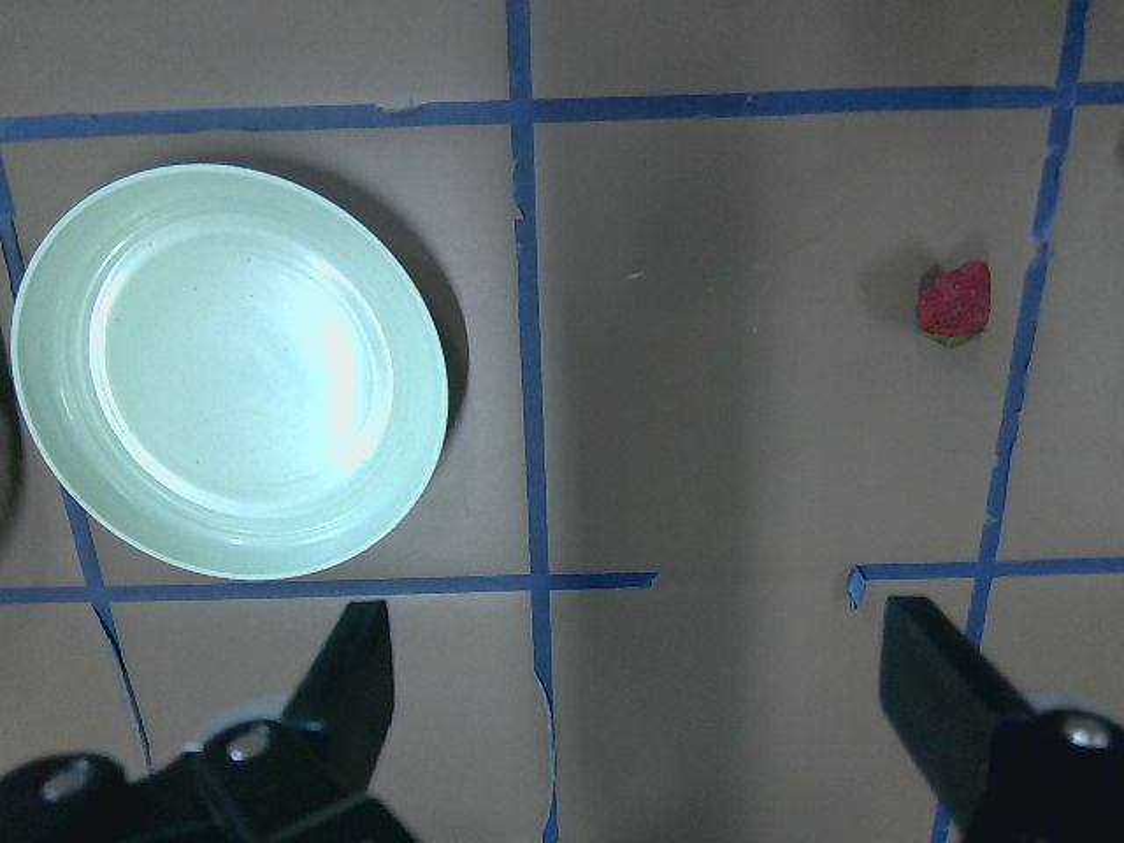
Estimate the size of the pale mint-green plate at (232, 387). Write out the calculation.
Physical size ≈ 19.6 cm
Edges: (70, 212), (386, 529)
Size in pixels = sqrt((386 - 70)^2 + (529 - 212)^2) = 448 px
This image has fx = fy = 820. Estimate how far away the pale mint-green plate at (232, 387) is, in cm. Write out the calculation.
Depth = focal length * physical size / size in pixels = 820 * 19.6 / 448 = 35.9 cm
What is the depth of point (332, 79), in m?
0.355
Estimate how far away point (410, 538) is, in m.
0.431
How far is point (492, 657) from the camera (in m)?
0.457
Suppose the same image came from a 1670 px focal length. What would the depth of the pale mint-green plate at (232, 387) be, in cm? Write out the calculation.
Depth = focal length * physical size / size in pixels = 1670 * 19.6 / 448 = 73.1 cm
